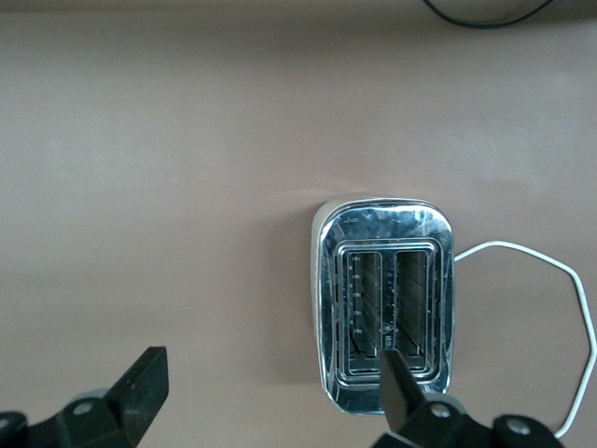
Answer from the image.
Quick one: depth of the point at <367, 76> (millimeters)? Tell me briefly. In this image, the depth of the point at <367, 76> is roughly 552 millimeters.
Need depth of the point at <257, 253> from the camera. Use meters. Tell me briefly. The point at <257, 253> has a depth from the camera of 0.575 meters.
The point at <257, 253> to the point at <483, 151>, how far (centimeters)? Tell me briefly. Taking depth into account, the point at <257, 253> and the point at <483, 151> are 39.1 centimeters apart.
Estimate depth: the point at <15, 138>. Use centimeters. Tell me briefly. The point at <15, 138> is at a depth of 55.1 centimeters.
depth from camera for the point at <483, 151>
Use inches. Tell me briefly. The estimated depth of the point at <483, 151> from the camera is 22.3 inches.
